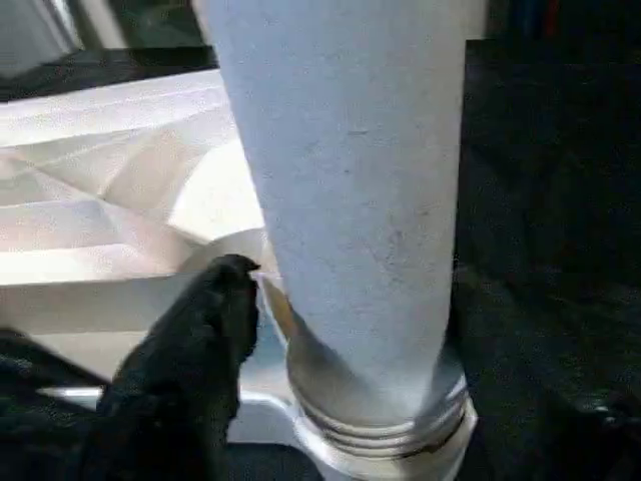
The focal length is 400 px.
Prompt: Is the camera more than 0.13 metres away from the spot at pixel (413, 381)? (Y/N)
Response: N

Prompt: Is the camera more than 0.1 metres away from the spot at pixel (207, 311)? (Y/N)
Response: N

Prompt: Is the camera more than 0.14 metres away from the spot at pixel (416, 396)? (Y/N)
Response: N

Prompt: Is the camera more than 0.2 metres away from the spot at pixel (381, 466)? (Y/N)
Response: N

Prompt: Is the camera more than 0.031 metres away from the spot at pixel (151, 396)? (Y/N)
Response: Y

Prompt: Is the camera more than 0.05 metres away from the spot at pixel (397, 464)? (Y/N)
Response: Y

